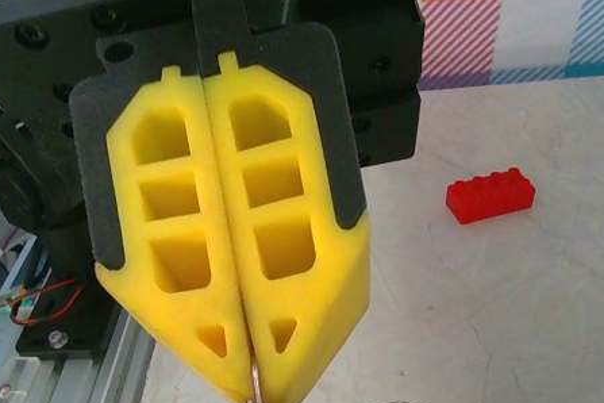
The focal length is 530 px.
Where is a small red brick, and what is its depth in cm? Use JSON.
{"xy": [489, 195], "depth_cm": 43.1}
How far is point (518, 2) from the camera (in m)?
0.578
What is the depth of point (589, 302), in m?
0.369
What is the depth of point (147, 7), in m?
0.111
